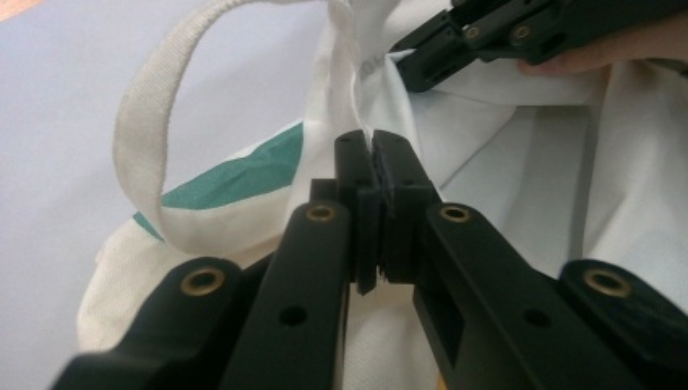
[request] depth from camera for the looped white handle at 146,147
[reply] 0.107 m.
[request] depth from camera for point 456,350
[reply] 0.072 m.
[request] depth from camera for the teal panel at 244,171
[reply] 0.181 m.
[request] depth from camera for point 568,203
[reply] 0.207 m.
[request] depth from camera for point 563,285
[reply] 0.064 m.
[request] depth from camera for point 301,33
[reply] 0.257 m.
